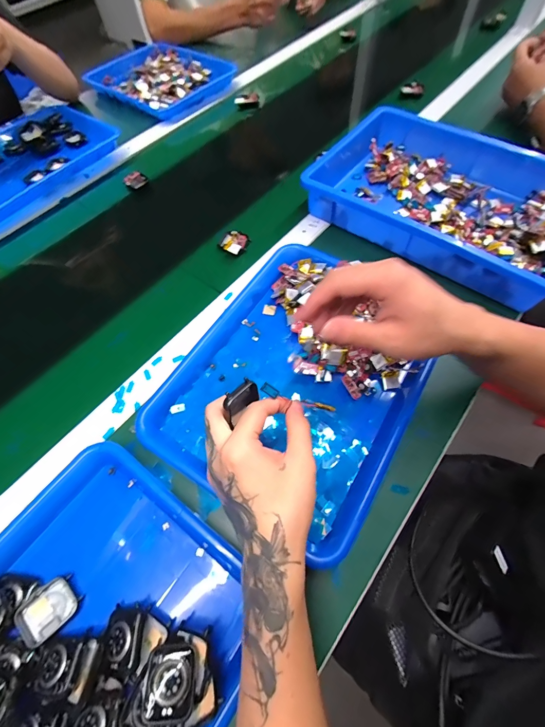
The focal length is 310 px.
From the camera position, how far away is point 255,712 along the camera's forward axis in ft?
0.65

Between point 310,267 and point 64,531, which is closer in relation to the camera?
point 64,531

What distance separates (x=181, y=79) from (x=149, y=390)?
0.73m

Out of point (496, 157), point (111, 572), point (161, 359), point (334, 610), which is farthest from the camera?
point (496, 157)

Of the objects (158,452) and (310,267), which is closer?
(158,452)

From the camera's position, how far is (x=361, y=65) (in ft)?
3.47

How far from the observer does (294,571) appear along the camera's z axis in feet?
0.68

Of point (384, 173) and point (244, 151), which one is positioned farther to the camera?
point (244, 151)

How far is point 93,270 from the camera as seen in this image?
3.247ft

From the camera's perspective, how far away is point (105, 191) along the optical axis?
2.190 feet

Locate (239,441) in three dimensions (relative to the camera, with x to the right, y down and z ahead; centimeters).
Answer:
(-2.4, 5.6, 22.2)

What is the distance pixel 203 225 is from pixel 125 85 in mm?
621

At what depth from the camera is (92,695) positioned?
0.24 m

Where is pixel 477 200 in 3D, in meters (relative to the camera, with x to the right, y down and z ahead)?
(0.316, -0.250, 0.478)

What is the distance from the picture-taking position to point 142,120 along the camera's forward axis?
0.73m

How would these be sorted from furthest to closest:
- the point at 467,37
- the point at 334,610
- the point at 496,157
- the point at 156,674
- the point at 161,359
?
1. the point at 467,37
2. the point at 496,157
3. the point at 161,359
4. the point at 334,610
5. the point at 156,674

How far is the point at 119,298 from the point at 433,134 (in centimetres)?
98.0

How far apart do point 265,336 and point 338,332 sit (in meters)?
0.18

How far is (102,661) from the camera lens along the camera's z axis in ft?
0.82

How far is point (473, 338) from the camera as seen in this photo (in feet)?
0.79

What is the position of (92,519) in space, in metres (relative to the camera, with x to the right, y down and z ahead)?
(-0.183, 0.159, 0.316)

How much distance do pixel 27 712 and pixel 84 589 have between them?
3.05 inches

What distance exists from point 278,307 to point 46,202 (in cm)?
48.6
